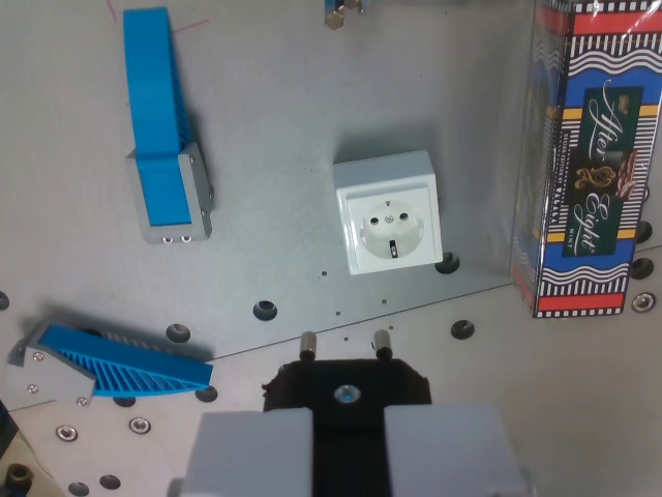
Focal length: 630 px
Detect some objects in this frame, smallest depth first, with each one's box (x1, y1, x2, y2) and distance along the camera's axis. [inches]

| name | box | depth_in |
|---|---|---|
| blue gripper finger | [124, 7, 191, 227] | 14.8 |
| white power socket | [334, 151, 443, 274] | 15.1 |

